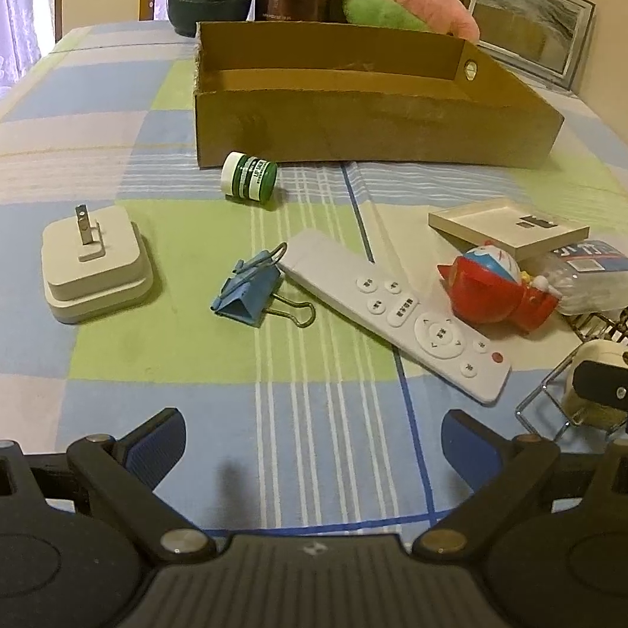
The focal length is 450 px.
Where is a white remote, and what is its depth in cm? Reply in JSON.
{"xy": [351, 284], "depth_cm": 24.3}
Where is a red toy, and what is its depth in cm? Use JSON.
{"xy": [486, 286], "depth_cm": 22.5}
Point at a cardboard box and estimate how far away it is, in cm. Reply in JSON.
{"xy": [282, 91], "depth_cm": 28.6}
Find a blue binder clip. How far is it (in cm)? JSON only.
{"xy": [242, 300], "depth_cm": 22.7}
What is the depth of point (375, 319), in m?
0.23
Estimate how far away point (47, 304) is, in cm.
21.2
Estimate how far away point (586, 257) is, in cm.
25.2
